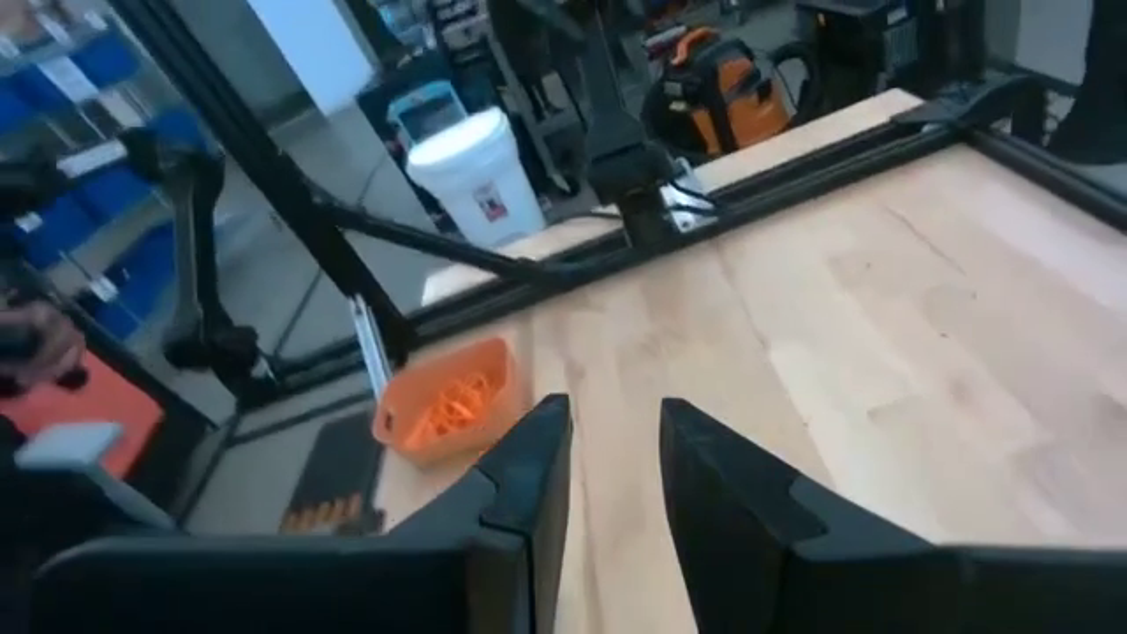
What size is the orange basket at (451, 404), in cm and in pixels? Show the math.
True size ≈ 16.1 cm
Edges: (374, 431), (519, 382)
Apparent size = sqrt((519 - 374)^2 + (431 - 382)^2) = 153 px
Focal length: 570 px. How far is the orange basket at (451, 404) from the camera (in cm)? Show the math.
Distance from the camera = focal length * true size / apparent size = 570 * 16.1 / 153 = 60.0 cm
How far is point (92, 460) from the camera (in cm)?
106.7
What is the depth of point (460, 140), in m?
2.342
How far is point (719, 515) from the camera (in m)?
0.076
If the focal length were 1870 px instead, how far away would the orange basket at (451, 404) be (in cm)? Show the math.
Distance from the camera = focal length * true size / apparent size = 1870 * 16.1 / 153 = 196.8 cm
